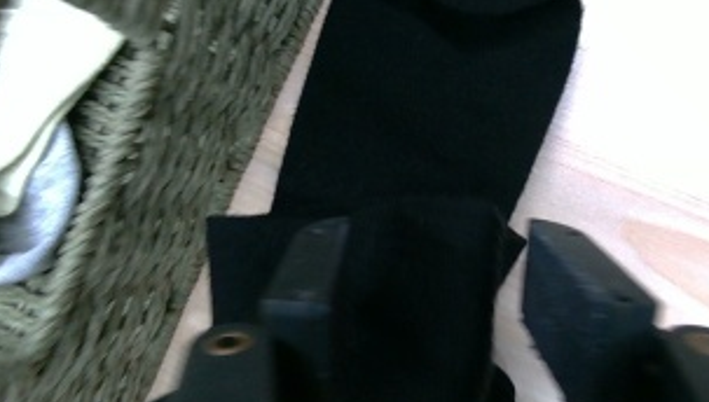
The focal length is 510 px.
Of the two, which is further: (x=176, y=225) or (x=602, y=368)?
(x=176, y=225)

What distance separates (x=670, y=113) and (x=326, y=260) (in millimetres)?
132

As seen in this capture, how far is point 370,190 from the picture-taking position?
17.7cm

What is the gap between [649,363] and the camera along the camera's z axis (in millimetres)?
68

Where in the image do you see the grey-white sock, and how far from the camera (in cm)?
(43, 223), 18.7 cm

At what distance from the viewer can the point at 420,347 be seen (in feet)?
0.451

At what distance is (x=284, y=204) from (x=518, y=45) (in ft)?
0.316

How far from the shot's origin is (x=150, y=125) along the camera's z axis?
12.9 centimetres

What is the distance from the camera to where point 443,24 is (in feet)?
0.565

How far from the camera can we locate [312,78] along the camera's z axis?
0.183 meters

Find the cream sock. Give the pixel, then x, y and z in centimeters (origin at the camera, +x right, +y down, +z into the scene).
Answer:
(22, 113), at (-11.6, -3.0, 18.8)

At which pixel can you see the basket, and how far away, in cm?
[167,125], 13.6 cm

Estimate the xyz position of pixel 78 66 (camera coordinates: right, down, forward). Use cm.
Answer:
(-9.5, -4.7, 18.6)

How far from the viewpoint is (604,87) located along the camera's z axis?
0.162m

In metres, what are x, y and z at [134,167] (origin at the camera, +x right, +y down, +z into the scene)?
(-0.054, -0.008, 0.130)

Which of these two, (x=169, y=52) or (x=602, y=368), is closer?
(x=602, y=368)

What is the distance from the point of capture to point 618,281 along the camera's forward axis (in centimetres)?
7.4

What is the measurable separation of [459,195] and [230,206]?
0.084 meters

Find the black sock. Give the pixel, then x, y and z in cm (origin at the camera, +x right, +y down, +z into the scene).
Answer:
(441, 99), at (3.0, -3.4, 17.2)

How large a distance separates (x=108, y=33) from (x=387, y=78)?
9.8 cm

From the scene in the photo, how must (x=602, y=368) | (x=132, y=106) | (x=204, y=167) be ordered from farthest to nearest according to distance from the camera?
(x=204, y=167) > (x=132, y=106) > (x=602, y=368)
